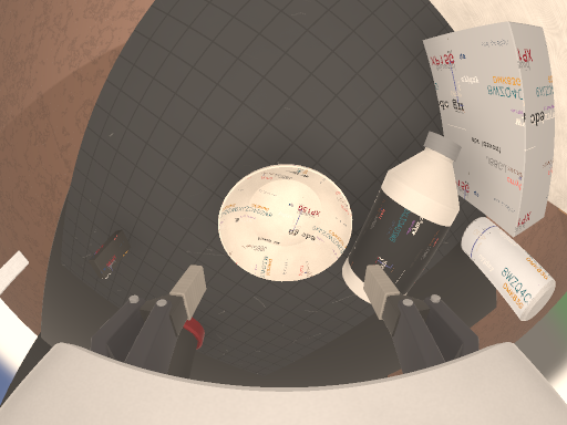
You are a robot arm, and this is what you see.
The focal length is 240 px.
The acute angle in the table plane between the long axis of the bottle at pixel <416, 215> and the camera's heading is 17°.
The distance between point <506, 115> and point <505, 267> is 15.7 cm.
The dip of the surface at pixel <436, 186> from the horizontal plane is 43°.
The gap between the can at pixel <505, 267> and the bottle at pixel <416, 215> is 8.4 cm.
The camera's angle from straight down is 27°.
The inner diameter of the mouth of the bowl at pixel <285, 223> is 10.6 cm.
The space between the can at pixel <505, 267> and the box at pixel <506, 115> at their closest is 5.7 cm.
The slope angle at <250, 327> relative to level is 0°.
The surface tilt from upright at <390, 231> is 36°.
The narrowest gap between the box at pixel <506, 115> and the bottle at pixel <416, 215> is 1.1 cm.
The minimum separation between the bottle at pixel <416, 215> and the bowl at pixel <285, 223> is 1.1 cm.
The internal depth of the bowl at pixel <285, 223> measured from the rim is 2.8 cm.
